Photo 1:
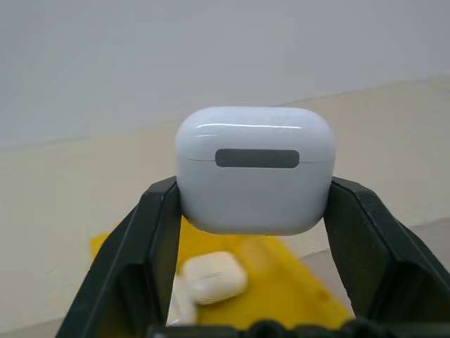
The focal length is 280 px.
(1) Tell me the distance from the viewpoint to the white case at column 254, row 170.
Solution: about 8.2 centimetres
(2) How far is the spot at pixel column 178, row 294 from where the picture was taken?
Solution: about 21.7 centimetres
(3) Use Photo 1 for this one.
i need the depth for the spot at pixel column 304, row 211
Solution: about 8.7 centimetres
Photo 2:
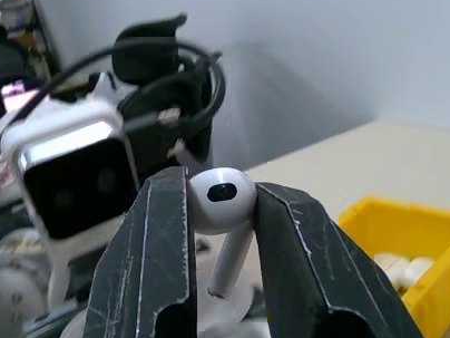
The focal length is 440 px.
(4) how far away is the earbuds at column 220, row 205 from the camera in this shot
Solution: about 9.7 centimetres
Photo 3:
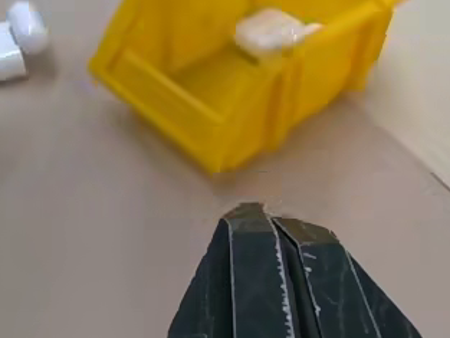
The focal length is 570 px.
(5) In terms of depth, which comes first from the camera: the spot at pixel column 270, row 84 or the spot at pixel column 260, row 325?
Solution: the spot at pixel column 260, row 325
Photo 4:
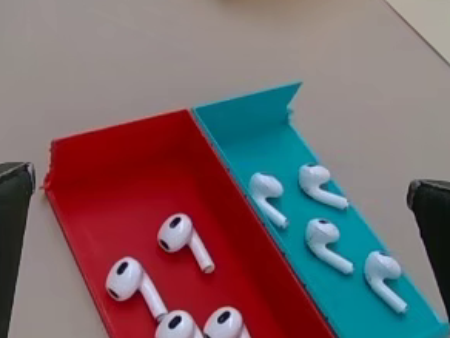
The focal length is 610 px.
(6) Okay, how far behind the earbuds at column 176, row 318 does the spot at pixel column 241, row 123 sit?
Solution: about 7.7 centimetres
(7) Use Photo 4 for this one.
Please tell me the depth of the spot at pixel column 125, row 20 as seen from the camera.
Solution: about 37.4 centimetres
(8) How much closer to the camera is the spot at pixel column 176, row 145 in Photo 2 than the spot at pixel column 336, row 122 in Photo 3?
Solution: 17.4 centimetres
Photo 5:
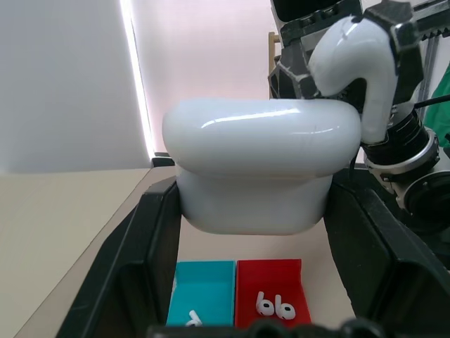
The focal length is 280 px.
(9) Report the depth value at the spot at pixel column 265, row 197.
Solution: about 8.4 centimetres
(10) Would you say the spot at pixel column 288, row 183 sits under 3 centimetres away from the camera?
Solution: no
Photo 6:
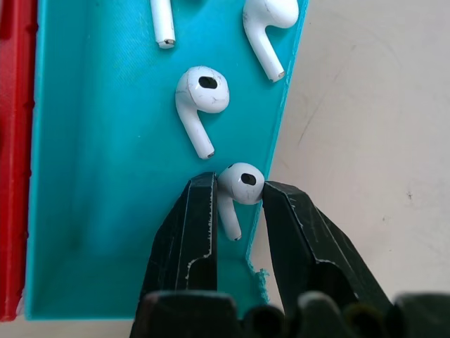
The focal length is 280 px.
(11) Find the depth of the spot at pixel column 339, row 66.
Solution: about 12.1 centimetres
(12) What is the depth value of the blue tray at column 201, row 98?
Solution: about 9.3 centimetres
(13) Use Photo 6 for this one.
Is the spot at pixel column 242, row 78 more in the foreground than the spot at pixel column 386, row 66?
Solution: yes
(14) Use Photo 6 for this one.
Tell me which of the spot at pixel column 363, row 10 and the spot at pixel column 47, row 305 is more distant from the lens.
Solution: the spot at pixel column 363, row 10
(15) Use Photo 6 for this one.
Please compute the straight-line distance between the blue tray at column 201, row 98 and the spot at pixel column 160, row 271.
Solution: about 5.7 centimetres
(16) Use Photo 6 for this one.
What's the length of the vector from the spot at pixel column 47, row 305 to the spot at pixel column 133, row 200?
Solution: about 4.2 centimetres
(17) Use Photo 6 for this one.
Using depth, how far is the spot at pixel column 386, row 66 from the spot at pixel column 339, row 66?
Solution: about 2.7 centimetres
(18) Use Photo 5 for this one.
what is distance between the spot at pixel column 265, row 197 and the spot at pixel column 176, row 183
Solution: about 3.0 centimetres
